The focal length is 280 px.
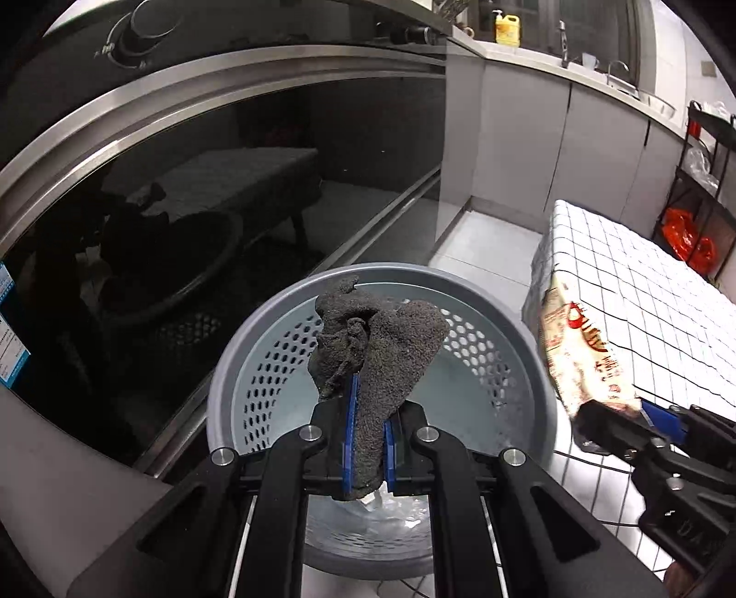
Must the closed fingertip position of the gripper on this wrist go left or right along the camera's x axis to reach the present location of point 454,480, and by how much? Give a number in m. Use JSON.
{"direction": "right", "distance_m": 0.022}

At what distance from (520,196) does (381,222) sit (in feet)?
2.960

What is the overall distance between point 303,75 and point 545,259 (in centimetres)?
41.0

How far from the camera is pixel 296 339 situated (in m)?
0.285

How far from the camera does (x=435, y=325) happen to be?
11.7 centimetres

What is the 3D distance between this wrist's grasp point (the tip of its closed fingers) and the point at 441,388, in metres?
0.231

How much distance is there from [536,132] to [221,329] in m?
1.226

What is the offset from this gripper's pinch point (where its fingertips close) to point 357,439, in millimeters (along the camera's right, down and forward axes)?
(-4, 10, -42)

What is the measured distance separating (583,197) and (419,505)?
1245 mm

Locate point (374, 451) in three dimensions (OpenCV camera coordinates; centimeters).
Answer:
(0.2, 4.8, 8.7)

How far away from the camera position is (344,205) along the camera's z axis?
39.7 centimetres

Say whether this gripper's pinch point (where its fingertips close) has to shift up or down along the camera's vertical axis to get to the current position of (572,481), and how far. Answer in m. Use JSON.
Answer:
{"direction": "down", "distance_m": 0.097}

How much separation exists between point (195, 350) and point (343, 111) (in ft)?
1.117

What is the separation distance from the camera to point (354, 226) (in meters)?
0.442

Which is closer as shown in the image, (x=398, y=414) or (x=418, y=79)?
(x=398, y=414)

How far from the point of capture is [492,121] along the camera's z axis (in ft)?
2.924

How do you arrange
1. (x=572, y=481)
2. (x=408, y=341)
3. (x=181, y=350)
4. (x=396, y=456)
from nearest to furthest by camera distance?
(x=396, y=456) → (x=408, y=341) → (x=572, y=481) → (x=181, y=350)

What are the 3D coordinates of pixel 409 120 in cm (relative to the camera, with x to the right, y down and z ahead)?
(7.8, -35.9, 44.9)

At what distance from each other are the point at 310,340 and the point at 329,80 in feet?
1.017

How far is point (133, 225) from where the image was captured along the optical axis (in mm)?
157

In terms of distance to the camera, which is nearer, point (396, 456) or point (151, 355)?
point (396, 456)

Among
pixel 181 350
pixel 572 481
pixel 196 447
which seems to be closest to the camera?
pixel 572 481

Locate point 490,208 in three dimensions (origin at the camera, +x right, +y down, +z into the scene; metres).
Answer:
(0.570, -0.469, 1.178)

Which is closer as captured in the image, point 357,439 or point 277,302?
point 357,439

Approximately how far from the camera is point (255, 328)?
23.3 cm

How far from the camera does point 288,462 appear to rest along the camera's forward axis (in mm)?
65

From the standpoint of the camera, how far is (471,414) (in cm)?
28.7
